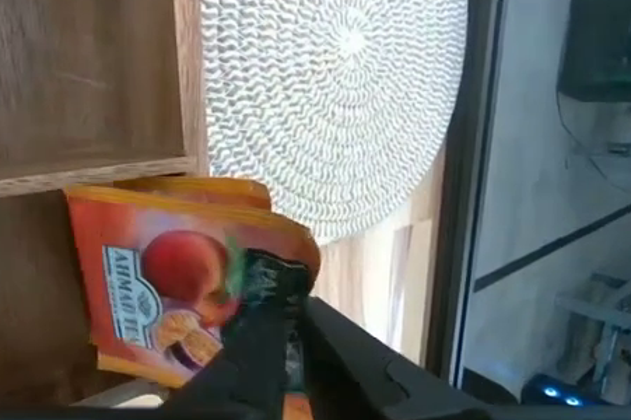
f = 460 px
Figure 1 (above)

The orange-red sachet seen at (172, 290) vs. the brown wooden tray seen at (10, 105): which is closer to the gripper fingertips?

the orange-red sachet

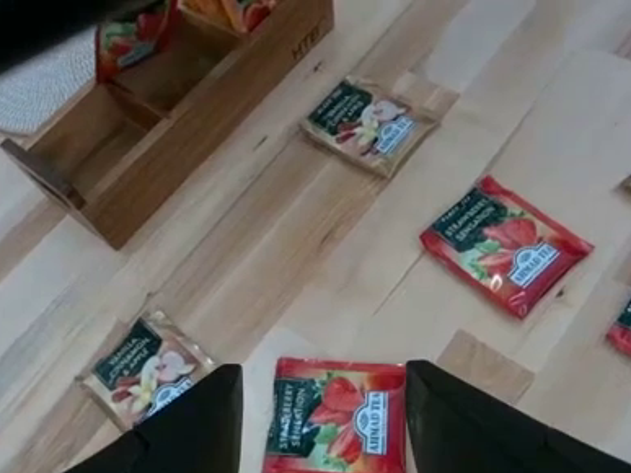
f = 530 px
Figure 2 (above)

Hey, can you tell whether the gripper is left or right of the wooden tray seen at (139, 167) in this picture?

right

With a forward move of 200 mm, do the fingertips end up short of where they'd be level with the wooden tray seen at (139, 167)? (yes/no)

yes

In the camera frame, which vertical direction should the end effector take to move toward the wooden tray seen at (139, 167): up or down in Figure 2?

up

